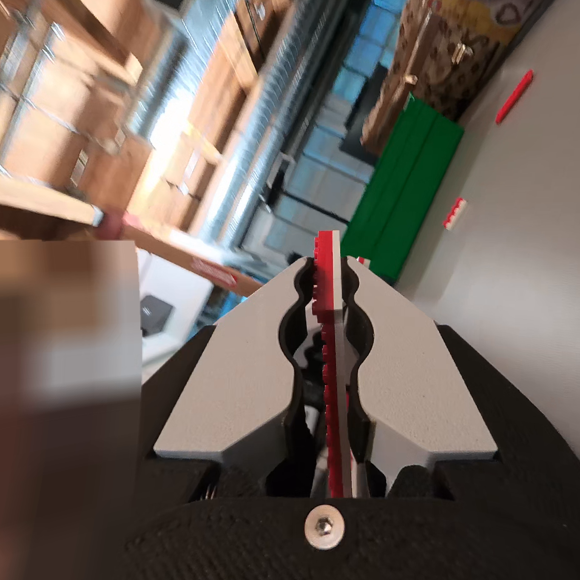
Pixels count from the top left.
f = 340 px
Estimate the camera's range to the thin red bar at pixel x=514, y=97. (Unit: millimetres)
About 301 mm from the camera.

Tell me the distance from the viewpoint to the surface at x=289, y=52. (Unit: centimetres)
I'd say 486.2 cm.

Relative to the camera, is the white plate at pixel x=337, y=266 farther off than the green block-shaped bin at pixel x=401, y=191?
No.

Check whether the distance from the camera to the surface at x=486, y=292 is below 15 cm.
No.

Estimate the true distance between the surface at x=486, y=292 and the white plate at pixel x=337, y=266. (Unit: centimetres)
They're about 11.2 cm apart.

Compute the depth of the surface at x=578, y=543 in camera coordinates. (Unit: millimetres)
Somewhere near 47 mm.

